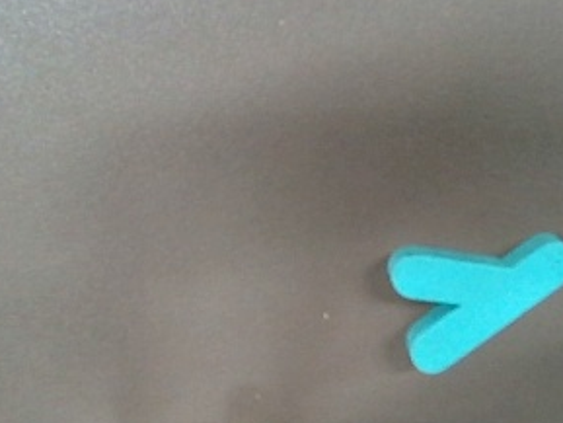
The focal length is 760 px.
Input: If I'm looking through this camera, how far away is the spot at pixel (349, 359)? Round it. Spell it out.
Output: Fifteen centimetres.
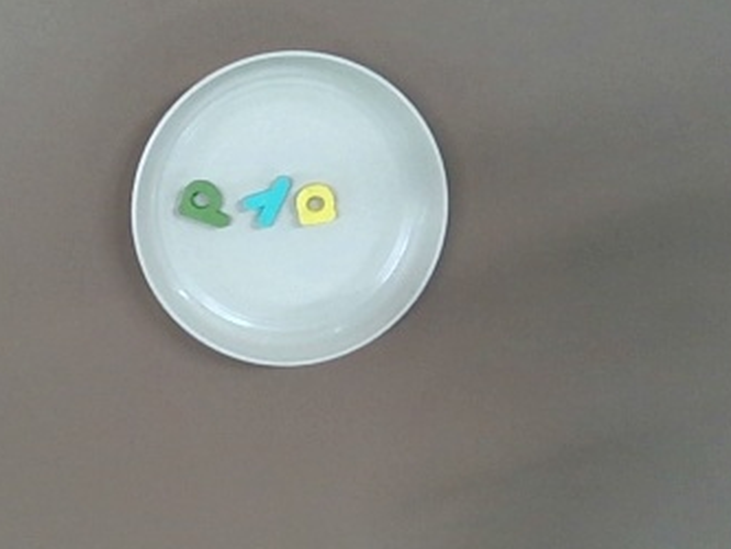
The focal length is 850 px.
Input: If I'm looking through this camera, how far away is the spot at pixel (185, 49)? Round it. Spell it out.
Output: Fifty-one centimetres.
